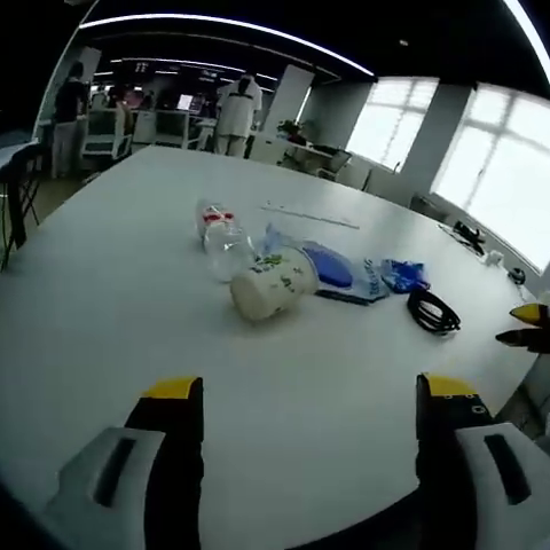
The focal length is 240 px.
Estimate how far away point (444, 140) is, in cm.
248.3
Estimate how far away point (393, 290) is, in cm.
42.8
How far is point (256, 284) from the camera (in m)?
0.23
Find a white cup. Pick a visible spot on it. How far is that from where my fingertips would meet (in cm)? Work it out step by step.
Where the fingertips would meet: at (305, 365), depth ≈ 12.4 cm
White cup: at (285, 275), depth ≈ 25.3 cm
Forward = object depth - fingertip depth = 25.3 - 12.4 = 12.9 cm
Right of the fingertips ≈ -2.3 cm
Down from the fingertips ≈ -4.7 cm
Total distance = √(forward² + right² + down²) = √(12.9² + (-2.3)² + (-4.7)²) = 13.9 cm
